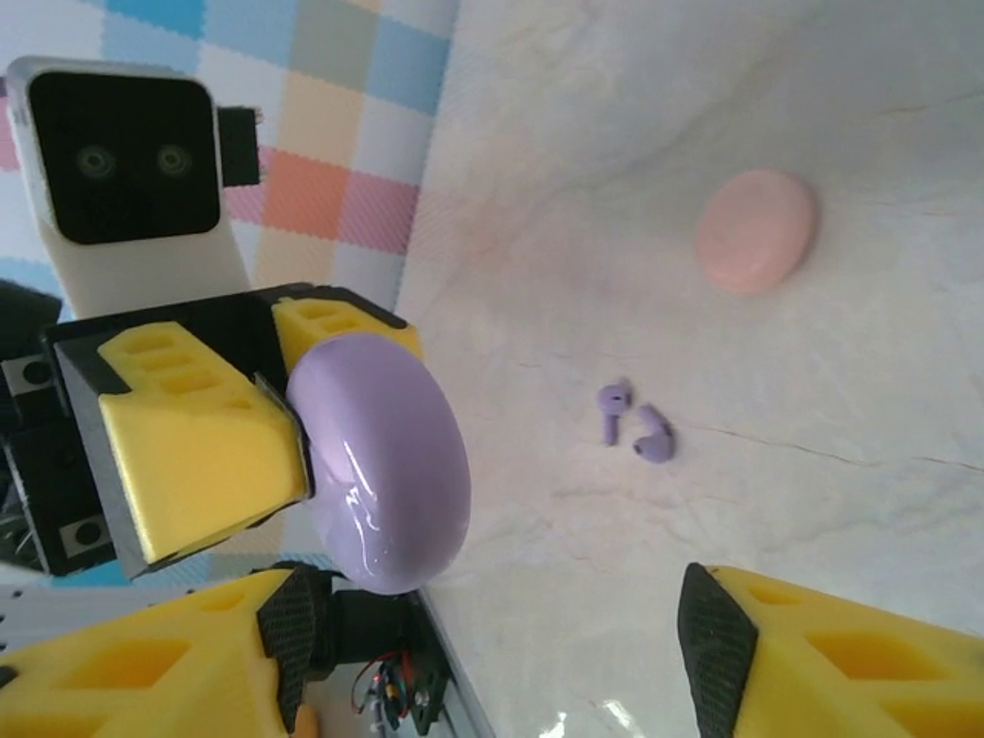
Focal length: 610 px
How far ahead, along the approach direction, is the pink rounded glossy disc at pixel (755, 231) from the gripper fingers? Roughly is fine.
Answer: 16 cm
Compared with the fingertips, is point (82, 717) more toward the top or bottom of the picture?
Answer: bottom
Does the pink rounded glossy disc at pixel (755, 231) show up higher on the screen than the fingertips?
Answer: yep
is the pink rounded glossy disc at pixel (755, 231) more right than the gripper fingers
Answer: yep
